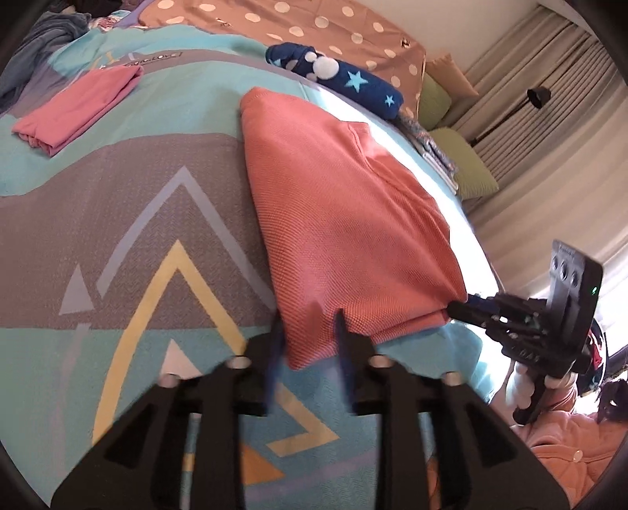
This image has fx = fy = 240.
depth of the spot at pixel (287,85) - 13.1 inches.
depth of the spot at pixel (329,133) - 8.5 inches.
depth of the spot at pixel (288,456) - 3.8 inches.
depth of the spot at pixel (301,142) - 6.9 inches.
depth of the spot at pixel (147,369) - 3.5 inches.
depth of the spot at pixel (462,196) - 41.2 inches.
